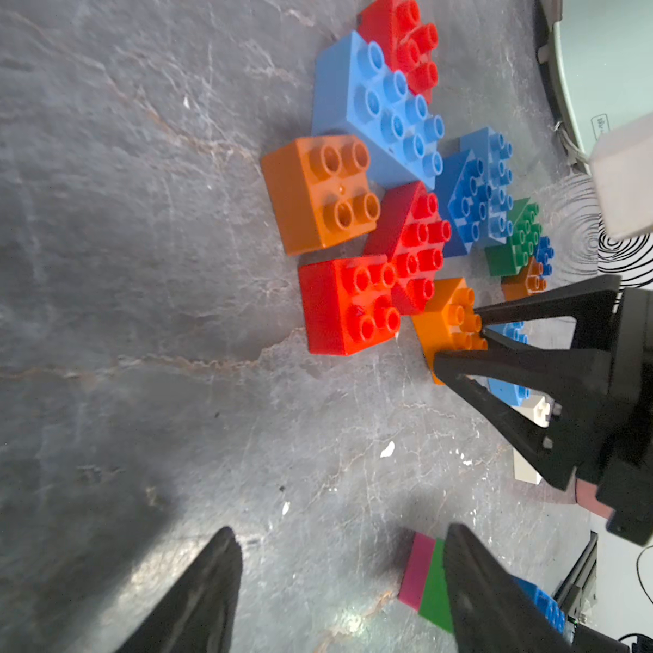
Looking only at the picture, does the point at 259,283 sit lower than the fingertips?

no

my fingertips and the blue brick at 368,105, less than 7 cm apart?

no

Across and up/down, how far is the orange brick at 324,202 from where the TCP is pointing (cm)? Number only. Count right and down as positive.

[-1, -7]

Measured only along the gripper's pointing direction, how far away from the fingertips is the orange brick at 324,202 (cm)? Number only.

6

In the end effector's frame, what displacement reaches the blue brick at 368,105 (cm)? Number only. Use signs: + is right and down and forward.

[1, -10, 9]

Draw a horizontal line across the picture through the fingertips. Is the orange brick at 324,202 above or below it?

above

